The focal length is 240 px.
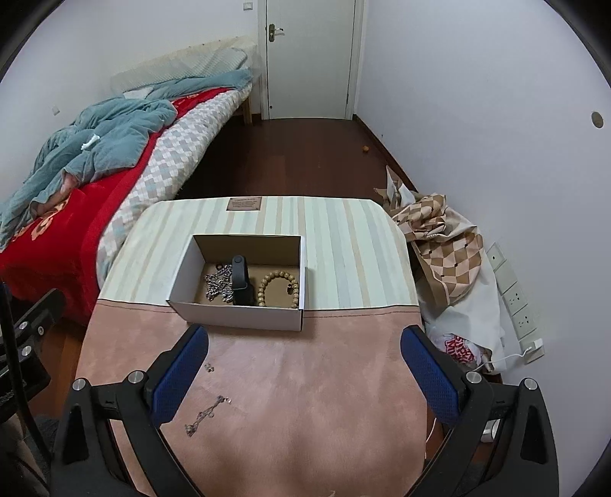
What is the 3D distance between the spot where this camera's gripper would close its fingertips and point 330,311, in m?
0.231

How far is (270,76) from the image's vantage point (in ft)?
5.705

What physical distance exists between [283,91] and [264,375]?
2422mm

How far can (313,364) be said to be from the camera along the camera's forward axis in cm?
30.0

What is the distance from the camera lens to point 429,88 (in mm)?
860

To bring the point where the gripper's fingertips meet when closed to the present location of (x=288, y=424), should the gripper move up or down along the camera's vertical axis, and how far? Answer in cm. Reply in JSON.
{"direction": "down", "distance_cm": 17.3}

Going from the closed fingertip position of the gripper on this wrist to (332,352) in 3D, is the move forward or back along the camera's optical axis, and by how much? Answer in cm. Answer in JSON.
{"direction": "forward", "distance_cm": 18.3}

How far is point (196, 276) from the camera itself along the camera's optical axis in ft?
1.196

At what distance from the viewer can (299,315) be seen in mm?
287

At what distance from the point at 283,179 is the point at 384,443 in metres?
1.385

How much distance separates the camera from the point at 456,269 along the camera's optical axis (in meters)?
0.685

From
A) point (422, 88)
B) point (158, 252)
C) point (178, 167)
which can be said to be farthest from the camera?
point (422, 88)

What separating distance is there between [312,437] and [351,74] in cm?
258.2

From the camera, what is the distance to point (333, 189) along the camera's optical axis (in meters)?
1.333

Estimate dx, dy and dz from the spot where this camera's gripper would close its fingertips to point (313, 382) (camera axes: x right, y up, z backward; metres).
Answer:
(0.011, -0.127, -0.156)

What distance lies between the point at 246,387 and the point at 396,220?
74.3 centimetres

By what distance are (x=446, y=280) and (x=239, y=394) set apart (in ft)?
2.205

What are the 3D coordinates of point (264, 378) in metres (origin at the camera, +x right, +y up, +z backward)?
(-0.054, -0.159, -0.286)

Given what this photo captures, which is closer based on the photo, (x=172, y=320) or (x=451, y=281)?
(x=172, y=320)

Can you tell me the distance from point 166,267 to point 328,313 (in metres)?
0.309

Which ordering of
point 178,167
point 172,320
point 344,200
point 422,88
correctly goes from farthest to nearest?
1. point 422,88
2. point 178,167
3. point 344,200
4. point 172,320

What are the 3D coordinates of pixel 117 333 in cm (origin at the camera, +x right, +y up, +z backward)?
(-32.5, -12.8, -30.1)

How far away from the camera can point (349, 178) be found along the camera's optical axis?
55.56 inches

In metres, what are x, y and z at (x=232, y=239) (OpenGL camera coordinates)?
(-0.111, 0.031, -0.355)

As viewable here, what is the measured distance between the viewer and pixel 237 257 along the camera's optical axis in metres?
0.339
